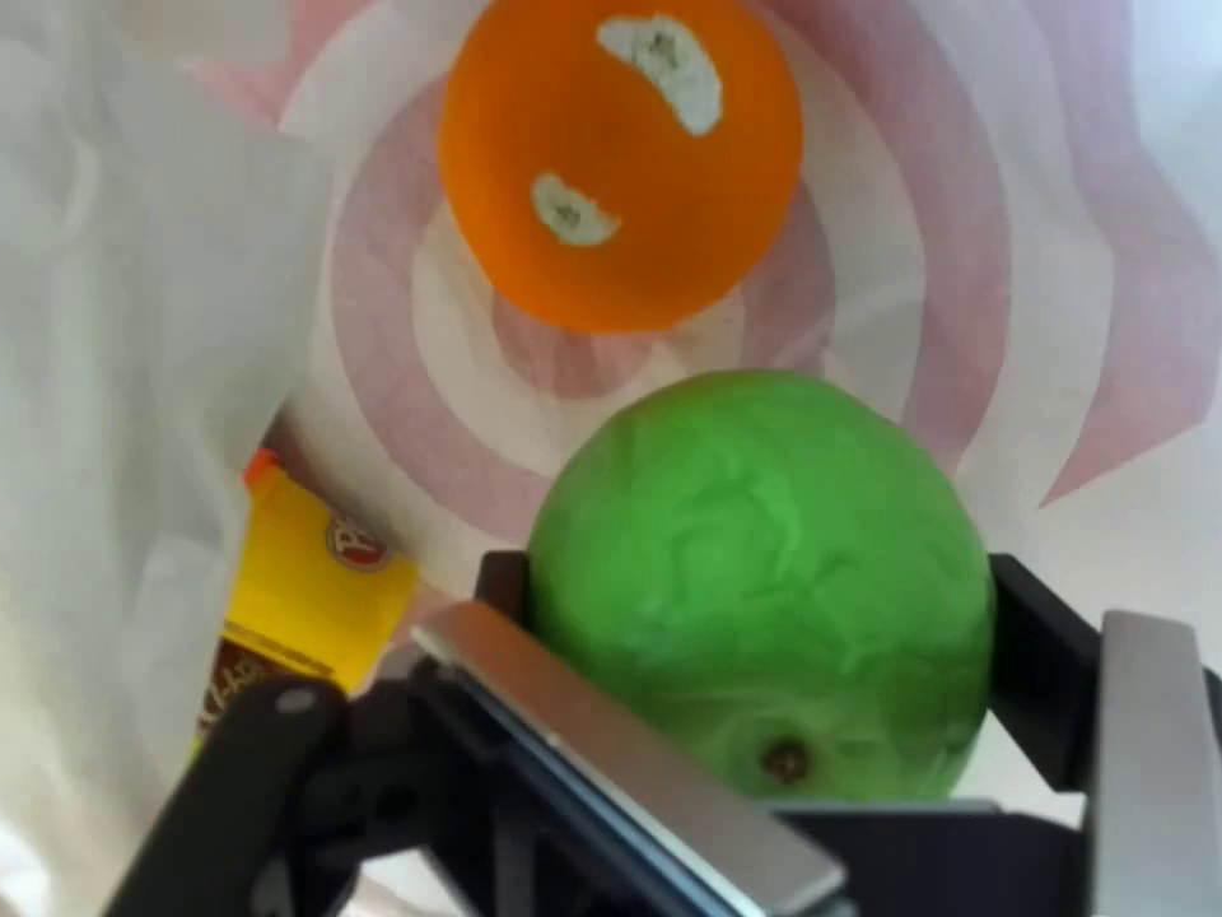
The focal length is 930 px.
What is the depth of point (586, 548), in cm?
13.8
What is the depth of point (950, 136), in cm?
20.4
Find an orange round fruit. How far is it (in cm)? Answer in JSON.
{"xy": [634, 166], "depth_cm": 17.6}
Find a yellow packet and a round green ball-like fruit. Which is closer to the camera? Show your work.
Yellow packet: pixel (315, 575), depth ≈ 23.7 cm
Round green ball-like fruit: pixel (760, 562), depth ≈ 12.7 cm
Depths: 12.7 < 23.7
Closer to the camera: round green ball-like fruit
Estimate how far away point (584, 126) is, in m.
0.175
